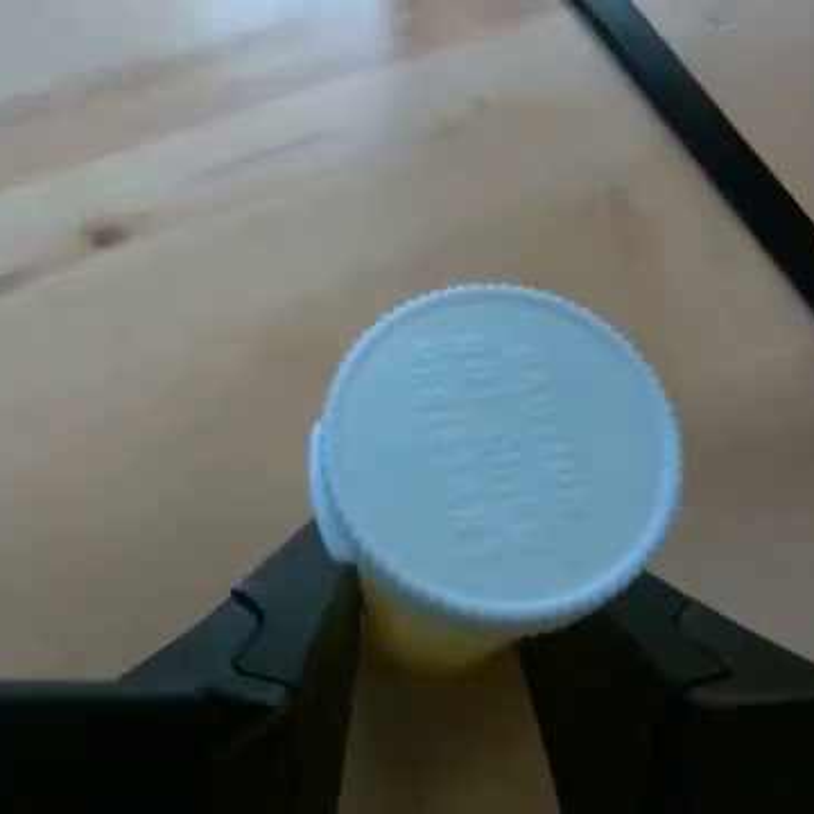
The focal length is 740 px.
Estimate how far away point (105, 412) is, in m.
0.12
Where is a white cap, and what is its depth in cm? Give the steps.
Position in the image: (498, 448)
Endpoints: (336, 375), (659, 537)
Size in pixels = √((659 − 336)² + (537 − 375)²) = 361 px
Actual size ≈ 3.1 cm
Distance from the camera = focal length × actual size / size in pixels = 740 × 3.1 / 361 = 6.4 cm
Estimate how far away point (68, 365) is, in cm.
12.6
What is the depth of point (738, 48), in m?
0.15
